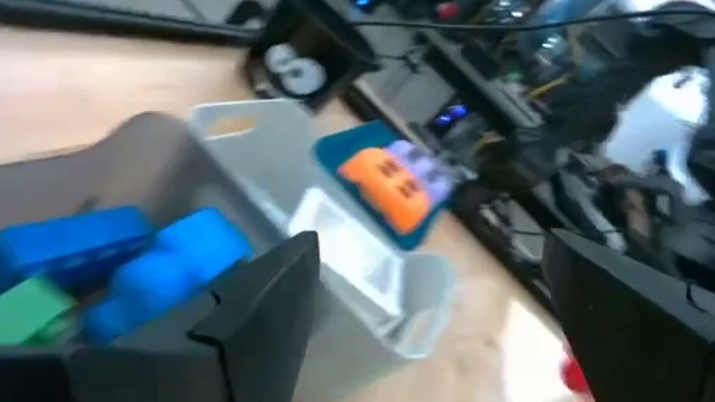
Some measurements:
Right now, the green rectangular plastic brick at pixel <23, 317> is 0.161 m from the gripper tips.
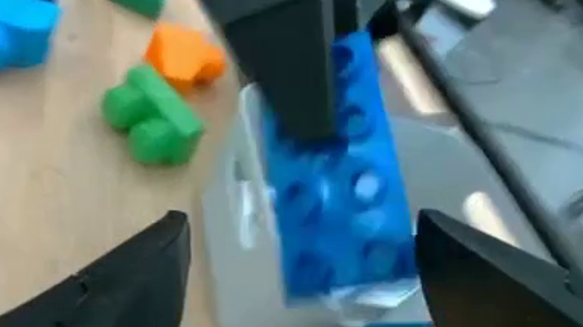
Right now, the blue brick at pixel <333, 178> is 0.015 m from the gripper tips.
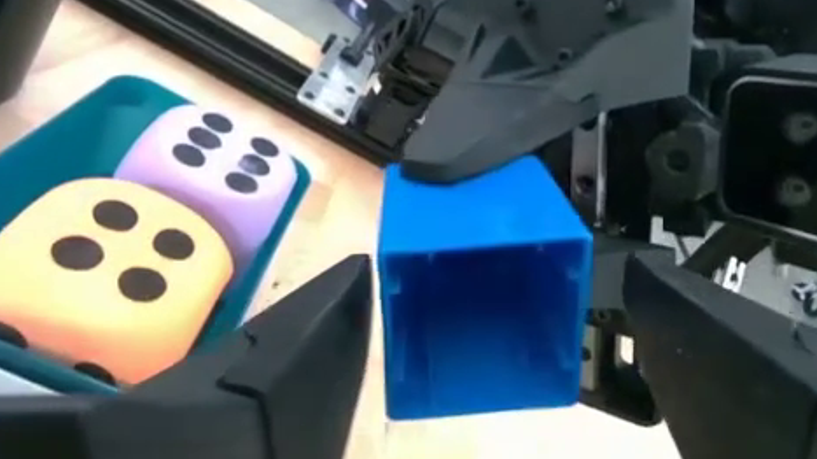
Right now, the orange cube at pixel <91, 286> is 0.168 m from the gripper tips.
